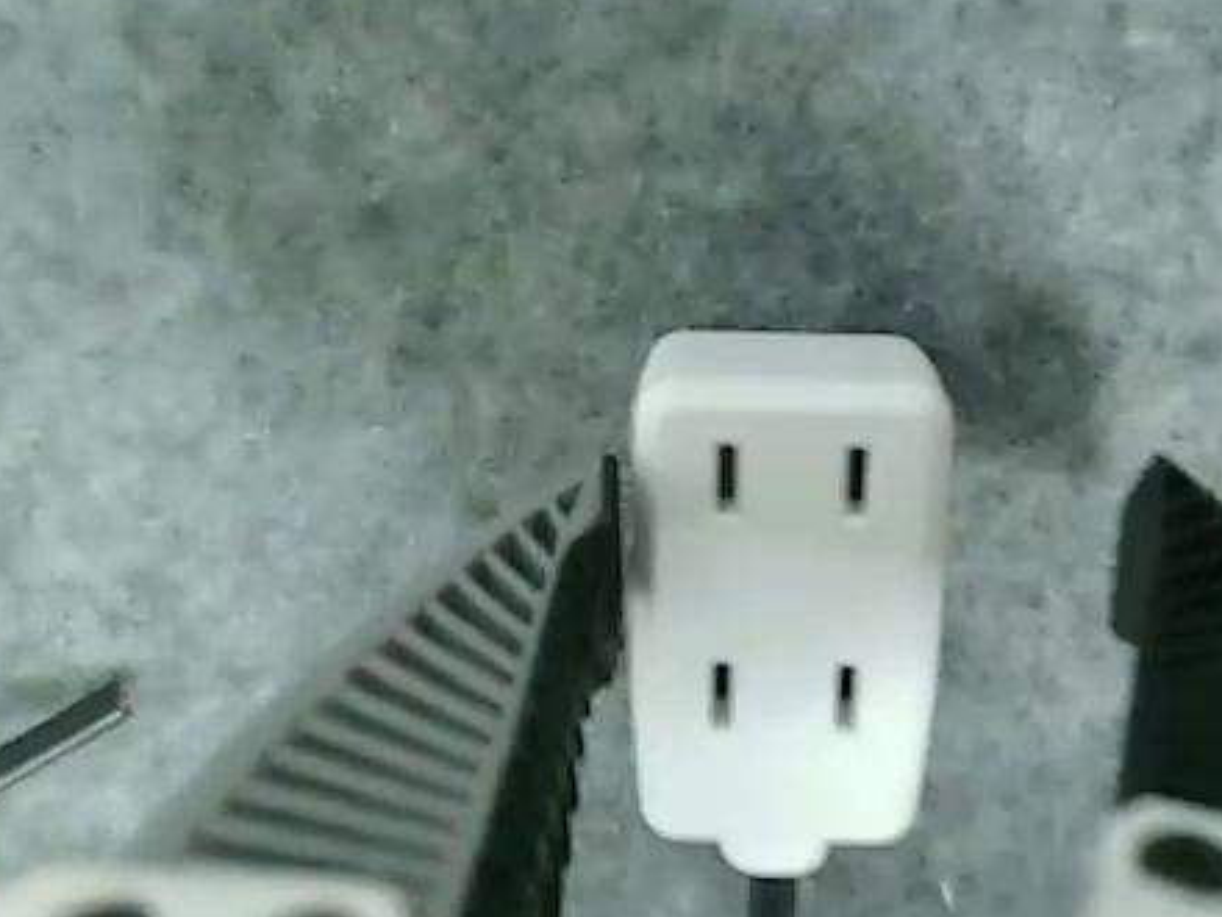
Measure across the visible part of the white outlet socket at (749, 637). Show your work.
Real span ≈ 3.0 cm
Endpoints: (625, 634), (939, 642)
Apparent span = √((939 - 625)² + (642 - 634)²) = 314 px
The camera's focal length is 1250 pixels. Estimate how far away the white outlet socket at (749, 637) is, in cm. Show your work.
Depth = focal length × real span / apparent span = 1250 × 3.0 / 314 = 11.9 cm
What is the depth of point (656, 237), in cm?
13.3
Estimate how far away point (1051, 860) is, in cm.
14.3
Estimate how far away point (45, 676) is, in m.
0.152
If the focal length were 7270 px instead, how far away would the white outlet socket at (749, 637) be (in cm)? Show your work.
Depth = focal length × real span / apparent span = 7270 × 3.0 / 314 = 69.5 cm
